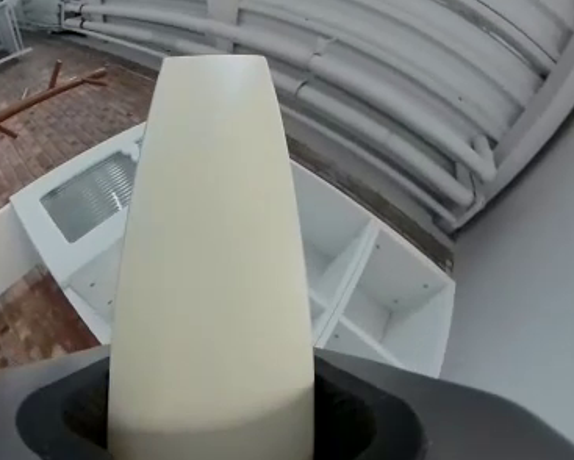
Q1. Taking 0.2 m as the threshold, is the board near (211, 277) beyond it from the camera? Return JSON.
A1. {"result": false}

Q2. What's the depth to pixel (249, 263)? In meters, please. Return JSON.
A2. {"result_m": 0.086}

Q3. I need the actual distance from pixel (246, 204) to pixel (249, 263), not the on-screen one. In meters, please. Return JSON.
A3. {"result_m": 0.025}

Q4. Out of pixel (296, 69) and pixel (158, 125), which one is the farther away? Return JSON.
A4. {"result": "pixel (296, 69)"}

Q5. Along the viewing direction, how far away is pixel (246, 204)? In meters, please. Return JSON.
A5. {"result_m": 0.095}

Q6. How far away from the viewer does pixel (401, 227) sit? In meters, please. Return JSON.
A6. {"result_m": 1.224}

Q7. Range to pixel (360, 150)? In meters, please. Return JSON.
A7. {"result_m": 1.205}

